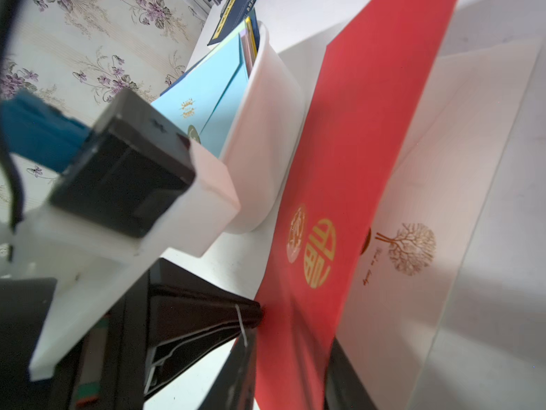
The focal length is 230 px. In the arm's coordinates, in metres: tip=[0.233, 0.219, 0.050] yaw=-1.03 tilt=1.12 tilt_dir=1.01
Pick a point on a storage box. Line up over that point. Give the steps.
Storage box: at (265, 152)
Going straight down, the gripper lands at: (304, 341)
Error right in the image ≈ -0.029 m
Error up in the image ≈ 0.114 m
Image right, in the arm's axes = (cos(yaw), sin(yaw)) = (cos(-1.03), sin(-1.03)) = (0.515, -0.857)
Image up, in the arm's axes = (-sin(yaw), cos(yaw)) = (0.857, 0.515)
Move = error right · image right + error up · image up = -0.029 · (0.515, -0.857) + 0.114 · (0.857, 0.515) = (0.083, 0.084) m
New position = tip + move = (0.233, 0.219) + (0.083, 0.084) = (0.316, 0.303) m
Length of the move = √(0.083² + 0.084²) = 0.118 m
Lined up before moving (within 0.02 m)? 0.118 ≥ 0.02, so no
